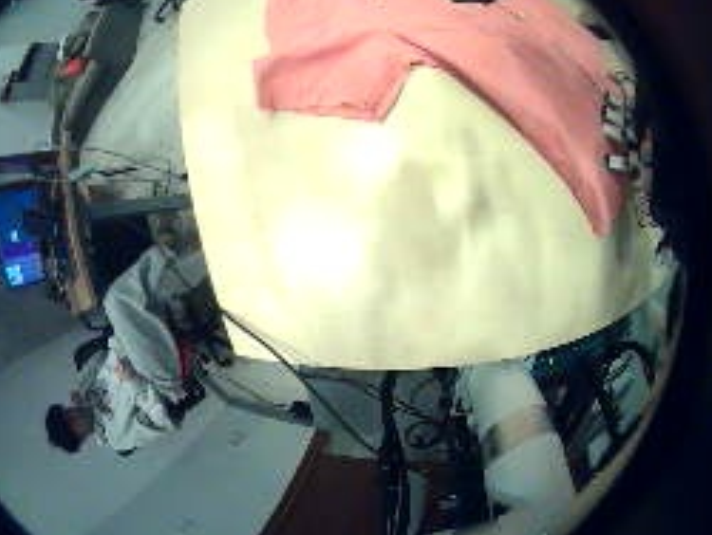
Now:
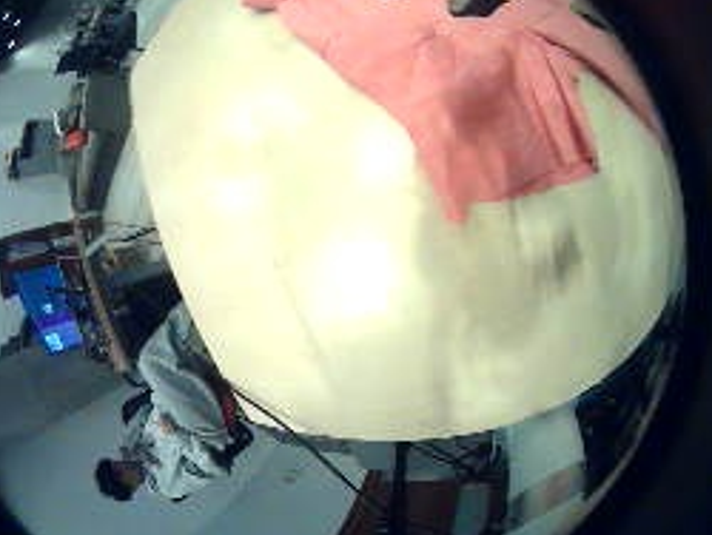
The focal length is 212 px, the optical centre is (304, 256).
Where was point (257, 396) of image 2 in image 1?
[253, 324]
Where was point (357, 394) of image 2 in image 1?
[359, 317]
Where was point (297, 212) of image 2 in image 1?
[349, 153]
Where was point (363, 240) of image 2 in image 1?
[397, 185]
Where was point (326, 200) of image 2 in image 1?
[375, 150]
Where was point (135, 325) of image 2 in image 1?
[98, 266]
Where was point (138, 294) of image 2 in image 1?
[112, 230]
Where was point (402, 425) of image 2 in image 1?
[391, 352]
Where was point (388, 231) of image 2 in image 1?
[416, 183]
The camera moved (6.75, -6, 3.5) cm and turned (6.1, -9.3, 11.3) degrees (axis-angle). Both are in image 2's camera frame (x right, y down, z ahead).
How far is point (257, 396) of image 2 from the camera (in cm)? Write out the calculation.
In image 1: (253, 324)
Lens distortion: too large to triangulate
Depth ≈ 27.6 cm
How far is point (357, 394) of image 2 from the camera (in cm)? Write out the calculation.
In image 1: (359, 317)
Lens distortion: too large to triangulate
Depth ≈ 19.0 cm
